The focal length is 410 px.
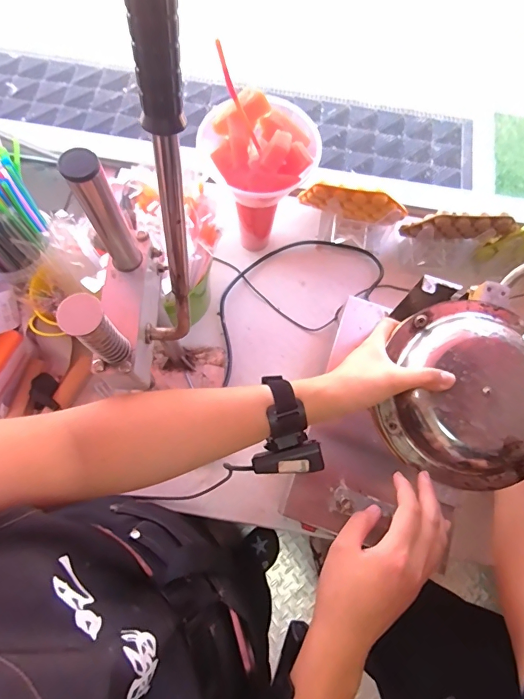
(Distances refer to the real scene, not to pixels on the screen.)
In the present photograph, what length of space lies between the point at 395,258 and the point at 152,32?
657 millimetres

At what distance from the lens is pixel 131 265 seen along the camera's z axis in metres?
0.370

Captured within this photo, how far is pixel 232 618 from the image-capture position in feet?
1.501

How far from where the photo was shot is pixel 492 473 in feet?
1.372

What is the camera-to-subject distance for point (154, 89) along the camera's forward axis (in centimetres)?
21.2

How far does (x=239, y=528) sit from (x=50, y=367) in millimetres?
908

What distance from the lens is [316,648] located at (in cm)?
33.0

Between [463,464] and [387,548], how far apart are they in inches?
5.26

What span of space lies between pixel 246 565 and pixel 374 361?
1069 millimetres

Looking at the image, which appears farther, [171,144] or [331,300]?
[331,300]

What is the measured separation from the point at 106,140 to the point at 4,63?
1.876 m

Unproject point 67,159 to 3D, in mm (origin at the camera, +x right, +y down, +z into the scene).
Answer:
(-123, -120, 262)

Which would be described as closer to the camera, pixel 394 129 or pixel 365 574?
pixel 365 574

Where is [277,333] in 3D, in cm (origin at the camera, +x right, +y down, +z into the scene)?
(2.6, -2.7, 72.1)

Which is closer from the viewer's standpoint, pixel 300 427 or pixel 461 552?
pixel 300 427

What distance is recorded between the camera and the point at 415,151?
2.084m

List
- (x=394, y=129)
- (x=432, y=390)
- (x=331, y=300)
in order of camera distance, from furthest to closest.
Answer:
(x=394, y=129)
(x=331, y=300)
(x=432, y=390)

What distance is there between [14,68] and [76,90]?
0.347 m

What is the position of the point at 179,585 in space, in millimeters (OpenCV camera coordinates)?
(-82, 234, 413)

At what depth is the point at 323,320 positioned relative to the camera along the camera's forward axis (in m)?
0.723

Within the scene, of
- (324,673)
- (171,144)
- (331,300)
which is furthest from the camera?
(331,300)

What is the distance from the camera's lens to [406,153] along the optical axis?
2109 millimetres

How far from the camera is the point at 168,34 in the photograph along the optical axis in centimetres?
19.2
